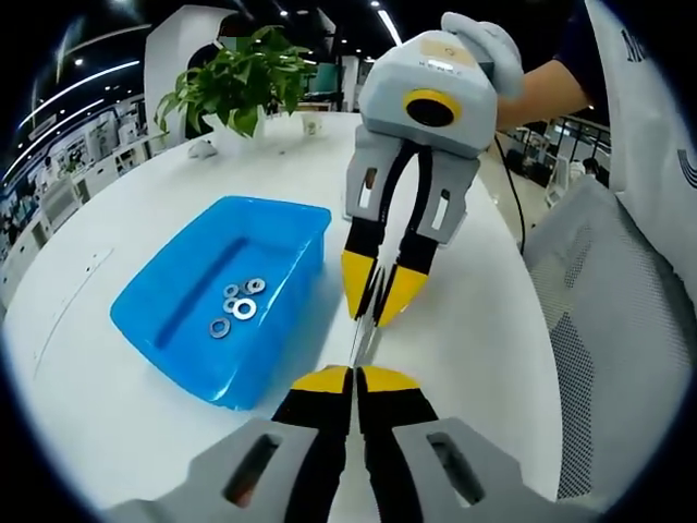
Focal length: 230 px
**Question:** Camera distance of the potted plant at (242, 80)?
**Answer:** Depth: 28.1 centimetres.

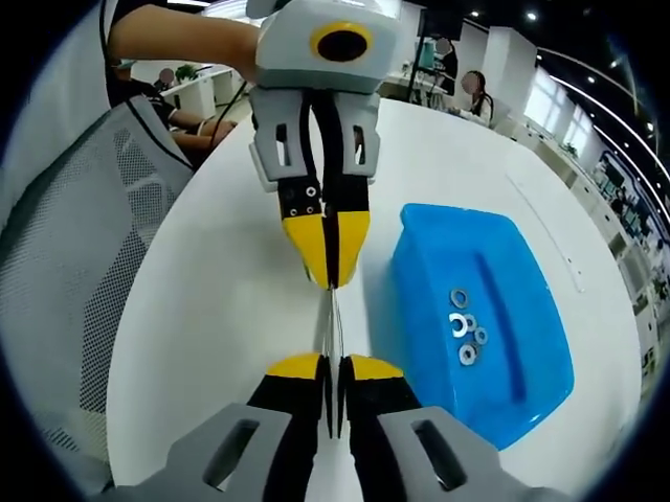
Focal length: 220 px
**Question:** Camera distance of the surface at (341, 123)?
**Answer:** Depth: 11.7 centimetres.

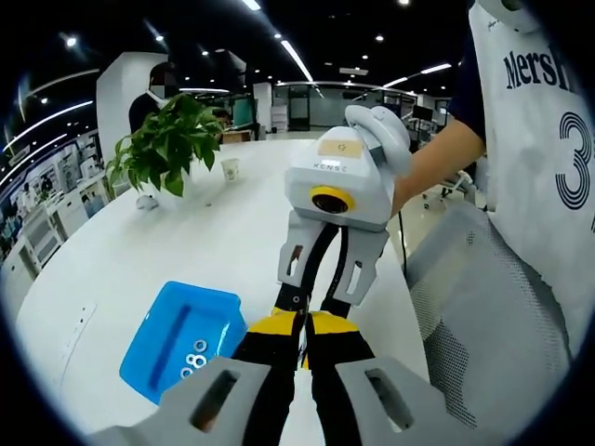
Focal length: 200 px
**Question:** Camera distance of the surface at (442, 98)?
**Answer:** Depth: 402.5 centimetres.

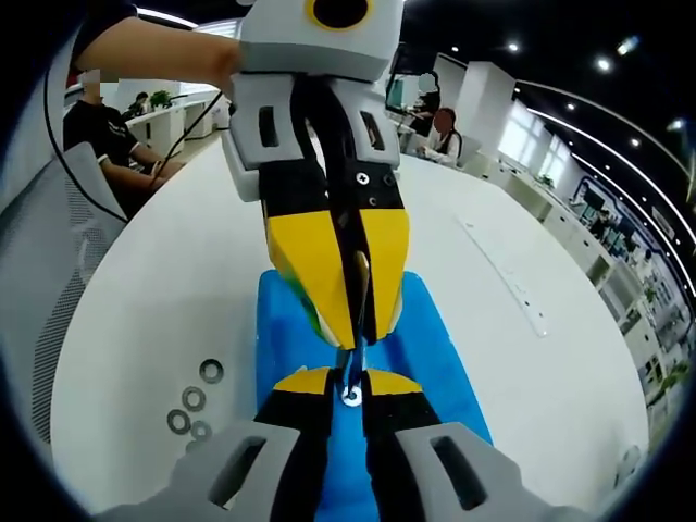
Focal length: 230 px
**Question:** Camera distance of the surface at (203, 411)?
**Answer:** Depth: 11.0 centimetres.

